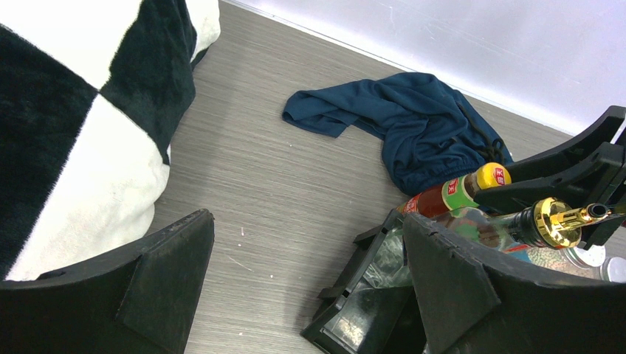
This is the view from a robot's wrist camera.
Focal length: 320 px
Looking down the gripper's axis, the fingertips are behind the blue cloth at pixel (405, 107) by 340 mm.
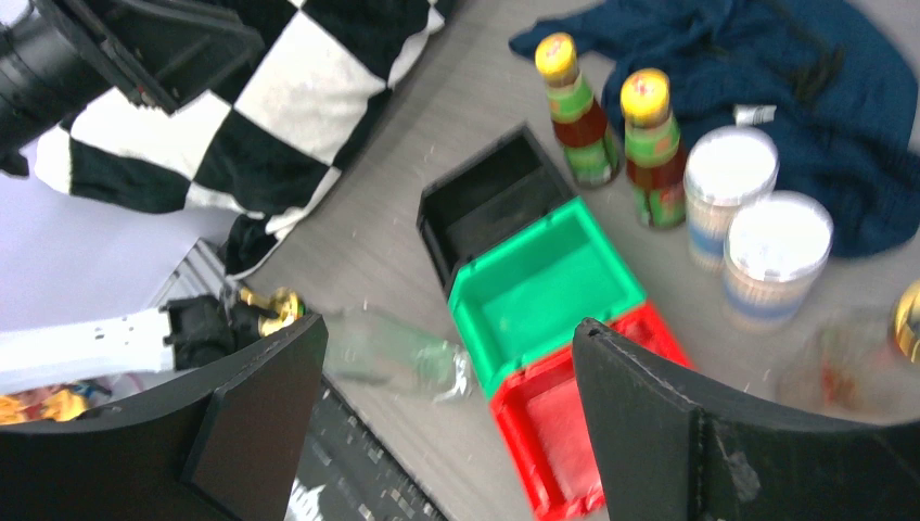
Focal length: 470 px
Looking down the gripper's axis, the fingertips are behind the green plastic bin at pixel (550, 279) by 238 mm.
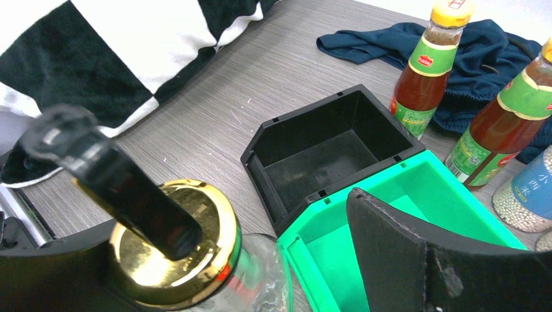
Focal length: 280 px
Looking down the gripper's axis, the fingertips are behind the black plastic bin at pixel (330, 143) by 196 mm.
